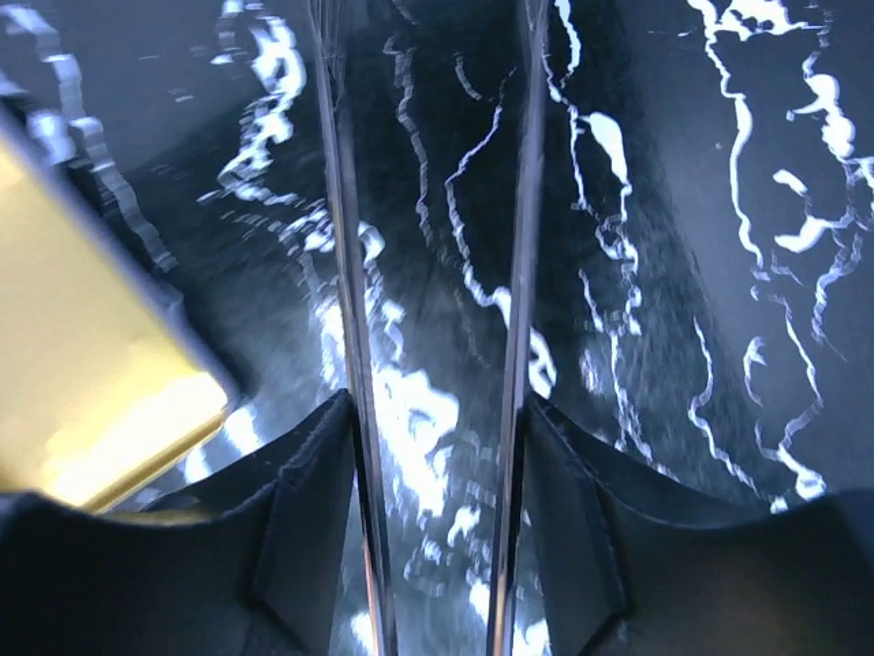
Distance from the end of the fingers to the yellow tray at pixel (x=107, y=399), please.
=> Looks like 19.8 cm.
